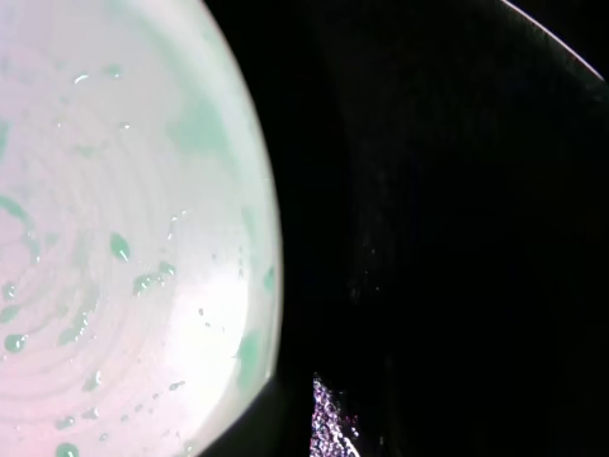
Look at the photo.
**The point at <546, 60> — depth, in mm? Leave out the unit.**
82

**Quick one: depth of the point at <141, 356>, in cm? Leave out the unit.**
11.5

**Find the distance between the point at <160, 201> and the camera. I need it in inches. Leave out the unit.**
4.3

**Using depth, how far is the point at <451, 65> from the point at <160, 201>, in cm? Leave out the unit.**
7.9

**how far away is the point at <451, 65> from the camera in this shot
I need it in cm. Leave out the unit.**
8.8

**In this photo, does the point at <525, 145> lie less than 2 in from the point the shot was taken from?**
No.

